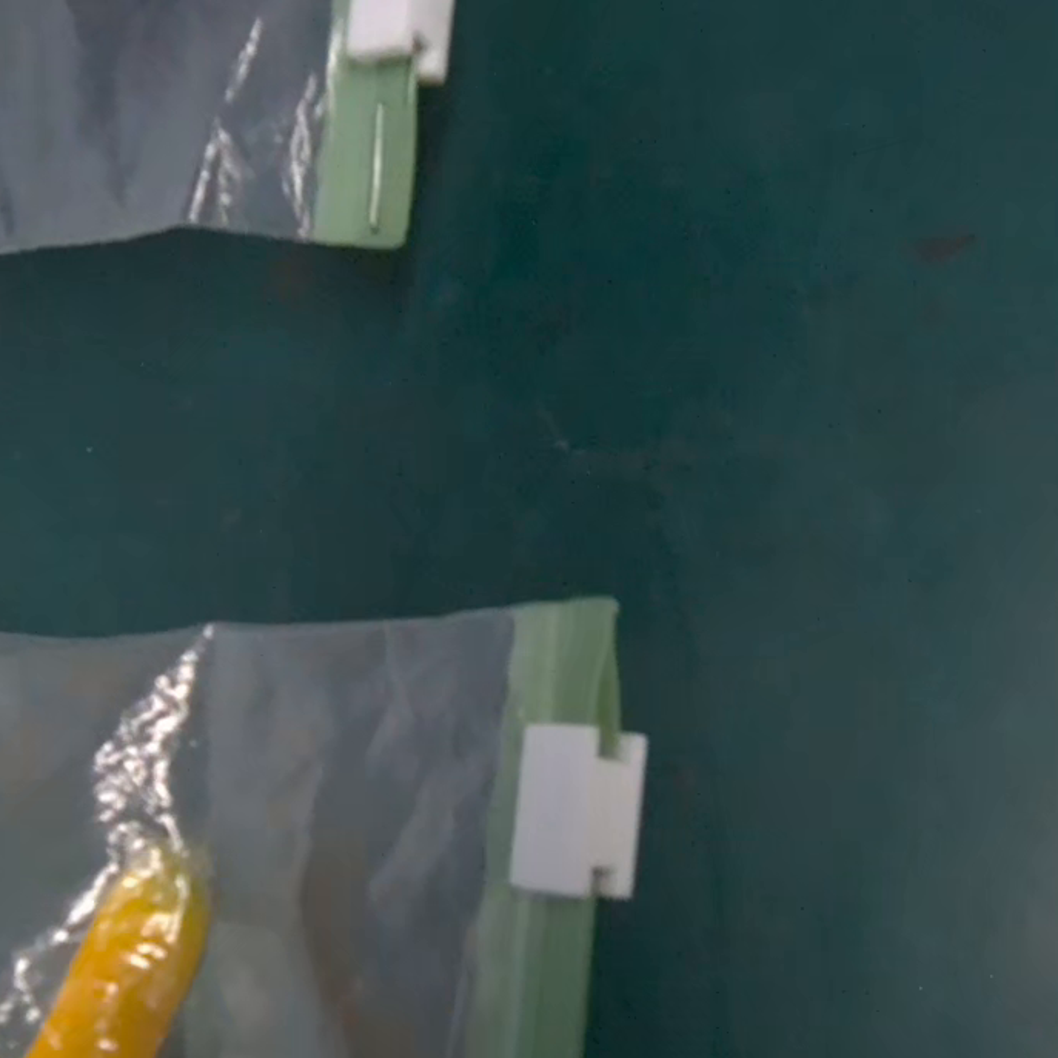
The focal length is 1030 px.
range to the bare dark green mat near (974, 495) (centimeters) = 11.1
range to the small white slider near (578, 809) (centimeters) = 11.6
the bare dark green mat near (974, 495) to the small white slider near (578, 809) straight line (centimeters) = 5.4
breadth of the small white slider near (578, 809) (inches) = 0.6
